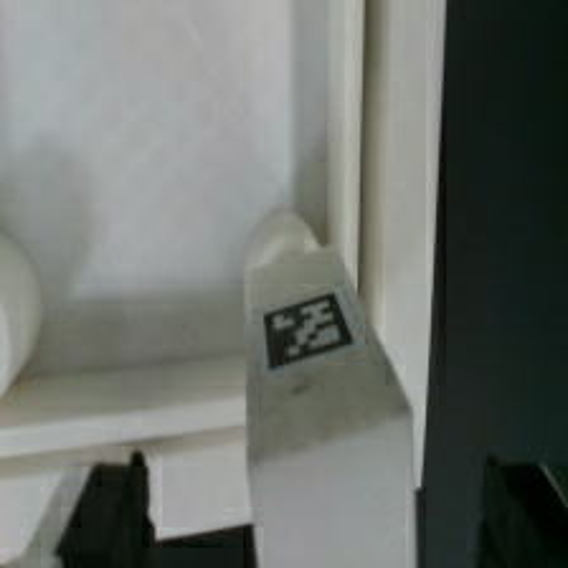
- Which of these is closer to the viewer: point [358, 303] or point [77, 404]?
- Point [358, 303].
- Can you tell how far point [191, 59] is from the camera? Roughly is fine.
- ~158mm.
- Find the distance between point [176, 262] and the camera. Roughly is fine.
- ~167mm.
